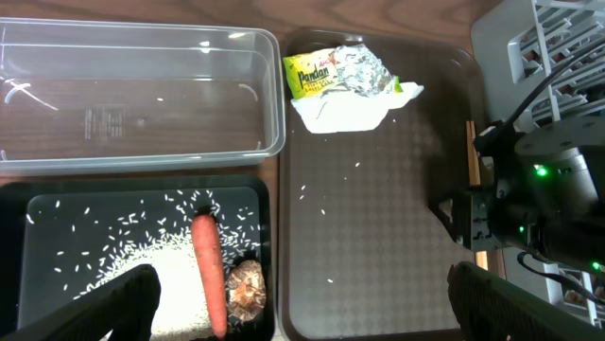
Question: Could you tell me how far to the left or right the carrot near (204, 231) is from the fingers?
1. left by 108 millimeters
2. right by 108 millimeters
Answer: 1.

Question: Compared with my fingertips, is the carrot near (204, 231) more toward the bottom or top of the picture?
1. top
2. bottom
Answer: 1.

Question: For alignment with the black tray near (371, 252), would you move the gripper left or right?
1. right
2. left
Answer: 1.

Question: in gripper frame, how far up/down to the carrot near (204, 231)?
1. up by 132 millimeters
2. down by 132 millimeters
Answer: 2.

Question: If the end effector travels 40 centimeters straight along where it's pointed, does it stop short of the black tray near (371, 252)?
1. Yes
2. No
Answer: 2.

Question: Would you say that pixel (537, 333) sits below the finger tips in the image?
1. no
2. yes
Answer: 2.

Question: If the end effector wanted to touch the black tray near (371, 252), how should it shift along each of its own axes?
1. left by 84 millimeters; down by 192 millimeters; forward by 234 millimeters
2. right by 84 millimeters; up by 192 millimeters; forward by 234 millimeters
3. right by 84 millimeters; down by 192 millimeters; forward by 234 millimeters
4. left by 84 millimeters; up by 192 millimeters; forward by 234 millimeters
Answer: 3.

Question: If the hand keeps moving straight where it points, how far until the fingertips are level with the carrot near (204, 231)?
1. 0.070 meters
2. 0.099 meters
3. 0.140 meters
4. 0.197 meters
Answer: 4.

